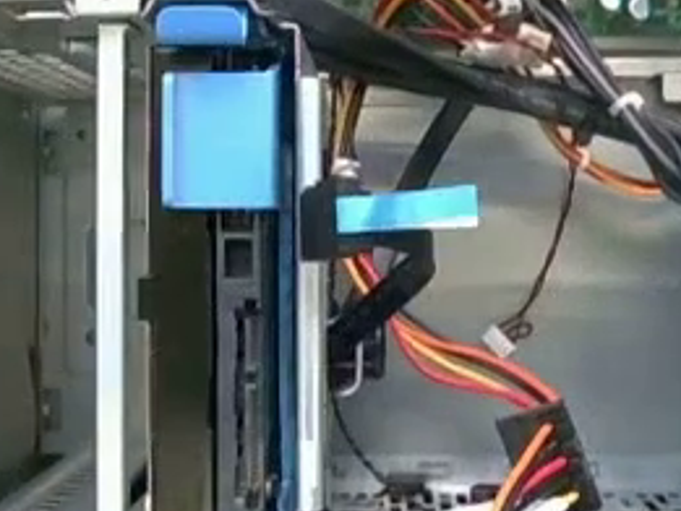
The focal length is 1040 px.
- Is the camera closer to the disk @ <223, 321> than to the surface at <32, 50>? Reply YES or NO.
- YES.
